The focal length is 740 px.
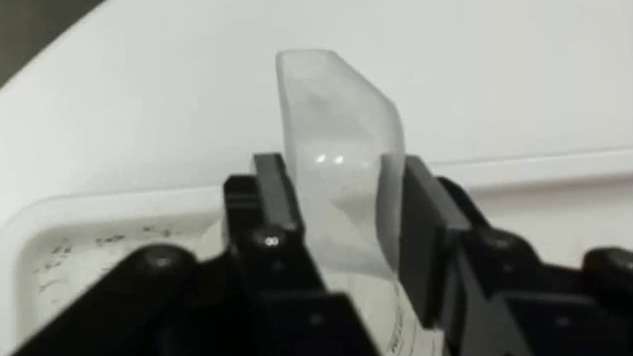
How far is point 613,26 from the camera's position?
0.370 m

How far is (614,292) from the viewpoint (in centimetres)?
12.5

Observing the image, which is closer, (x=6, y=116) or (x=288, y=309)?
(x=288, y=309)

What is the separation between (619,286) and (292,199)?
0.189ft

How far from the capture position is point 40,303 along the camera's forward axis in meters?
0.312

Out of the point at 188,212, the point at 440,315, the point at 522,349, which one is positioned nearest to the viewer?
the point at 522,349

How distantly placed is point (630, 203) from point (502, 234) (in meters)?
0.245

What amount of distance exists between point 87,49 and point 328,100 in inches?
7.42

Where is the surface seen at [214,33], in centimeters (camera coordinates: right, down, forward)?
(-4.8, -6.8, 33.9)

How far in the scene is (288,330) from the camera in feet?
0.328

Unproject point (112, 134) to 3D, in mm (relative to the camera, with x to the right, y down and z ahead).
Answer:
(-94, -20, 329)

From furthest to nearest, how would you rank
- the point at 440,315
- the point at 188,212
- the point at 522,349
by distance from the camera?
the point at 188,212 > the point at 440,315 > the point at 522,349

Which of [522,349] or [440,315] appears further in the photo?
[440,315]

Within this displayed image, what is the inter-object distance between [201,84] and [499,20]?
144 mm

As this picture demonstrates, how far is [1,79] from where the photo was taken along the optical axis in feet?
3.375

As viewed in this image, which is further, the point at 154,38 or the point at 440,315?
the point at 154,38

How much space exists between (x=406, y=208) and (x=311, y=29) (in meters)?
0.206

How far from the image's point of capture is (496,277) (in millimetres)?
122

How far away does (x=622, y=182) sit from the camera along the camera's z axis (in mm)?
349

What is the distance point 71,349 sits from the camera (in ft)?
0.320

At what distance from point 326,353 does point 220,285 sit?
0.113 feet

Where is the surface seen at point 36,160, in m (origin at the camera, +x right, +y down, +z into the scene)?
(-0.128, -0.007, 0.323)

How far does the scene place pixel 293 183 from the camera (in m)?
0.166
